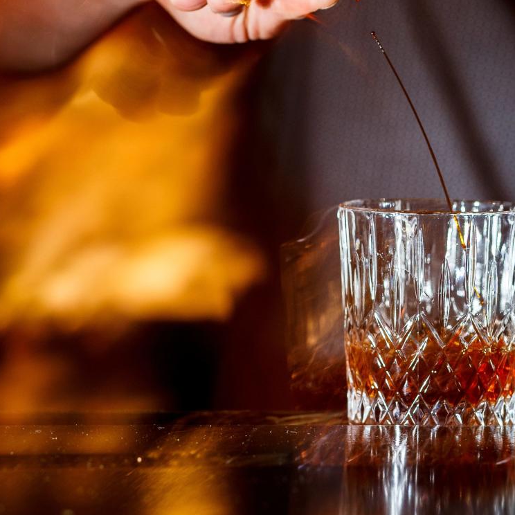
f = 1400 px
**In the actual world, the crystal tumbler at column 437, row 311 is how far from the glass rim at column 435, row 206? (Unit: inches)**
4.0 in

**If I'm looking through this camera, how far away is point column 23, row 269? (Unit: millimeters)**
736 mm

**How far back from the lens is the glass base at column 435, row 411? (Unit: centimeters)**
59.4 cm

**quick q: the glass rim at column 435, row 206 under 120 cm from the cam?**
Yep

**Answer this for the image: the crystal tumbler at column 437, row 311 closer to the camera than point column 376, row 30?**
Yep

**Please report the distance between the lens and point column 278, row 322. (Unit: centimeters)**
73.1 cm

